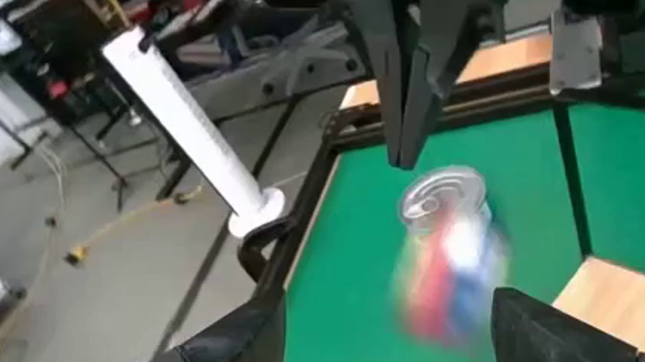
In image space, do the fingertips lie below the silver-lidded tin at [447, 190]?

Yes.

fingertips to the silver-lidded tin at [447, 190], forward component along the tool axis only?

About 36cm.

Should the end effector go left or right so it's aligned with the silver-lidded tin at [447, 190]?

Should be right.

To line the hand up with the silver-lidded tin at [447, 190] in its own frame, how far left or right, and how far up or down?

It's 8cm right and 8cm down in the gripper's frame.

